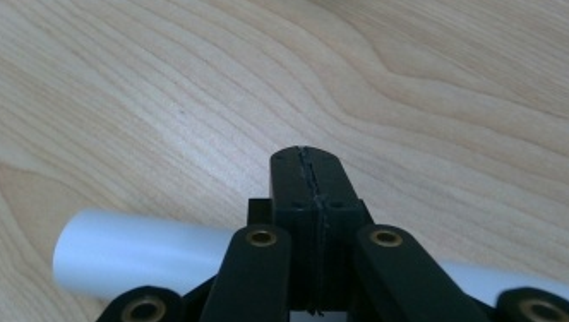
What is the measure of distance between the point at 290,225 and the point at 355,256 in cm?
1.4

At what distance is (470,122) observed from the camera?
5.19 inches

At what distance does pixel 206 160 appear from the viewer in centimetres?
13.6

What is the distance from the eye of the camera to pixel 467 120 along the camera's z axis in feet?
0.43

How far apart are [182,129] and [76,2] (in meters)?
0.10

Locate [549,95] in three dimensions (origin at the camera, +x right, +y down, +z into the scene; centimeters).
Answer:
(9.3, -2.3, 13.3)

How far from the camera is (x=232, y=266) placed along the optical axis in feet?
0.21

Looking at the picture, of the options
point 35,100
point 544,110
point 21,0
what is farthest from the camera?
point 21,0

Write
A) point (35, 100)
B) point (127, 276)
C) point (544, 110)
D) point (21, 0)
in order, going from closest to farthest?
1. point (127, 276)
2. point (544, 110)
3. point (35, 100)
4. point (21, 0)

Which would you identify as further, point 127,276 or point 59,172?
point 59,172

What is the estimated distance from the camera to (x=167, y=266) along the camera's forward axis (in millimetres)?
90

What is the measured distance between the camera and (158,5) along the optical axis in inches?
6.62

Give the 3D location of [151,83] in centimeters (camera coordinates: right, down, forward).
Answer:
(-5.5, -3.2, 15.2)

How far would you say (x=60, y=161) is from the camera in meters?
0.14

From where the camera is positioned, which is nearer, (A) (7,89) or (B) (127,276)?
(B) (127,276)

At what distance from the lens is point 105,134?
144mm

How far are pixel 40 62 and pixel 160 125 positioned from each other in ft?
0.23

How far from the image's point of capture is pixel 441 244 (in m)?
0.12

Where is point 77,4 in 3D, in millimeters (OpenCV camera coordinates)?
(-100, -76, 174)

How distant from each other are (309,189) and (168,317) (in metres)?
0.04

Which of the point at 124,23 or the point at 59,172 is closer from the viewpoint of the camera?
the point at 59,172

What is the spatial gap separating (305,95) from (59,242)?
0.10 m

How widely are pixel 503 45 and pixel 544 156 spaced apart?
4.6 centimetres
